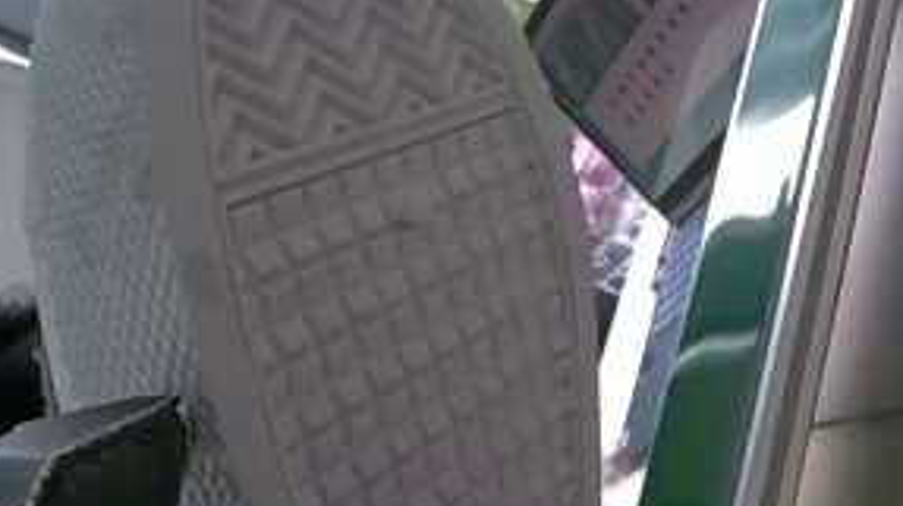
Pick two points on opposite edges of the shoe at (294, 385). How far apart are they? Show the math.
Real size: about 5.6 cm
Edge pixels: (58, 395), (592, 374)
Apparent size = sqrt((592 - 58)^2 + (395 - 374)^2) = 534 px
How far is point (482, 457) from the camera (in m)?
0.12
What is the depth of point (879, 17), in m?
0.49
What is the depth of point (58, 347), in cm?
11.7
